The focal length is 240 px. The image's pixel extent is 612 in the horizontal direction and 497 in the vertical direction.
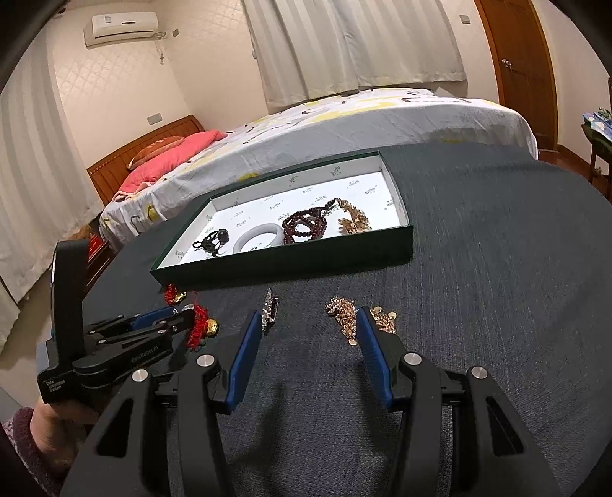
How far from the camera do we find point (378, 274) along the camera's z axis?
19.6 centimetres

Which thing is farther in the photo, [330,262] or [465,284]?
[330,262]

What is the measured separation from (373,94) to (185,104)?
76.08 inches

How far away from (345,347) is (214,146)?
4.696ft

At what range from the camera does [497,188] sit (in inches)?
8.97

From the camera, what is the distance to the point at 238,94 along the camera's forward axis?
1726 mm

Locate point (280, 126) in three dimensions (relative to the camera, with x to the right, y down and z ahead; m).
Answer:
(-0.110, -0.498, 0.794)

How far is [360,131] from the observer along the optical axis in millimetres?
511

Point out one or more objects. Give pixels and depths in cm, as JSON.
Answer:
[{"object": "rose-gold crystal clip", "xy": [344, 311], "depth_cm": 17.6}]

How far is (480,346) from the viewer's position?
117 mm

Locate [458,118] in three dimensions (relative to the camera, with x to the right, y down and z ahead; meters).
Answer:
(0.362, -0.338, 0.411)

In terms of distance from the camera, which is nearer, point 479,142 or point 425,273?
point 425,273

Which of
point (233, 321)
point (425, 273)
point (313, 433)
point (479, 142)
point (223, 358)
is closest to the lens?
point (223, 358)

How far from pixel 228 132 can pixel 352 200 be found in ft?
7.013

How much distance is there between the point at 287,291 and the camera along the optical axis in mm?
215

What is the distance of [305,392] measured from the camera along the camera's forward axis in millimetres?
137

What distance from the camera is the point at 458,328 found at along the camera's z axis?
133mm

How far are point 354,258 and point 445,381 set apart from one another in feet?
0.484
